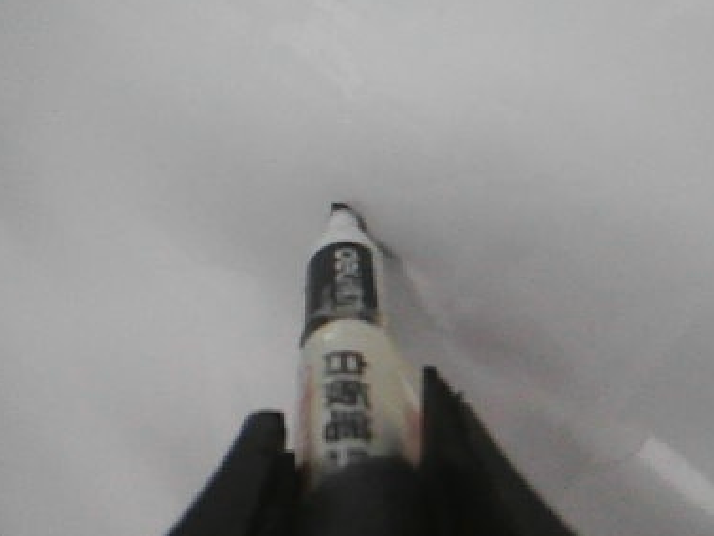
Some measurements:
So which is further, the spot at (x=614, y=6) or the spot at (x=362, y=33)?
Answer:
The spot at (x=362, y=33)
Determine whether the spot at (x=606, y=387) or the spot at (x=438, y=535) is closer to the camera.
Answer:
The spot at (x=438, y=535)
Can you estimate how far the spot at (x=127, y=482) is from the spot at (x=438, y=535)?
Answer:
9.2 inches
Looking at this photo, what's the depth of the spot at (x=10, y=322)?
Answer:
12.6 inches
